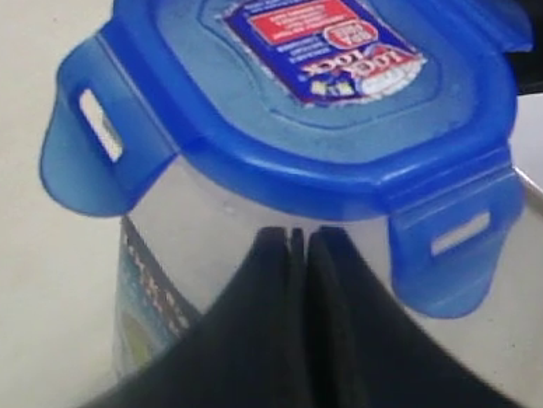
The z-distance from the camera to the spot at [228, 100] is 12.5 centimetres.
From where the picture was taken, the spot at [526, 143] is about 40.4 centimetres away.
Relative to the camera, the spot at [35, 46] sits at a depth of 38.4 centimetres.
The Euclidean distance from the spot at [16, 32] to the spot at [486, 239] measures 33.1 centimetres.
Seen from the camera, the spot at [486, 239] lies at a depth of 13.2 centimetres.
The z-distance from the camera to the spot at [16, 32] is 38.8 centimetres.
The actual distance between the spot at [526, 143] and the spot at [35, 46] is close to 28.9 centimetres.
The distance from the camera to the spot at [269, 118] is 12.5 centimetres.
